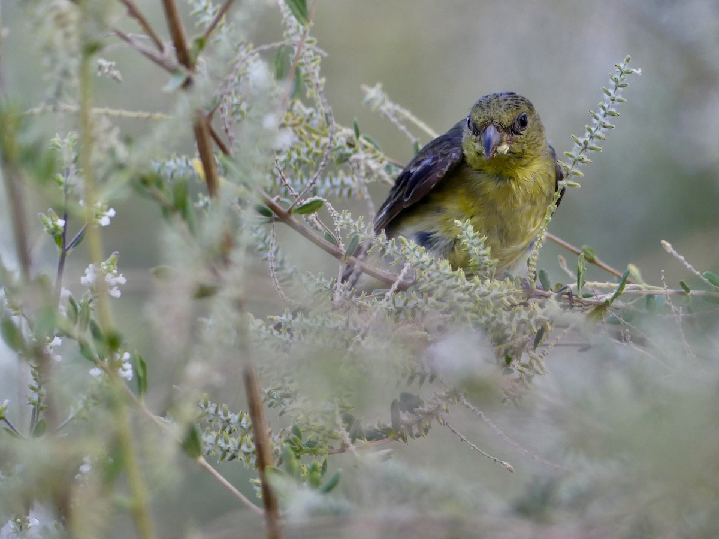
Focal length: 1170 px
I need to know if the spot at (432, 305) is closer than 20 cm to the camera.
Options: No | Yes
No
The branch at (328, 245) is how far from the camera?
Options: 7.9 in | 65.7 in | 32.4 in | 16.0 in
16.0 in
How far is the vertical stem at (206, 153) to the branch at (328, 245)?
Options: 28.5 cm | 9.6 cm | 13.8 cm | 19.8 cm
9.6 cm
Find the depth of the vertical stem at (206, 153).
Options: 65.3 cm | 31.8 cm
31.8 cm
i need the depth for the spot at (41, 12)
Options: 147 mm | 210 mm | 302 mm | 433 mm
302 mm
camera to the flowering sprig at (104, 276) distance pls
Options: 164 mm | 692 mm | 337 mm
337 mm
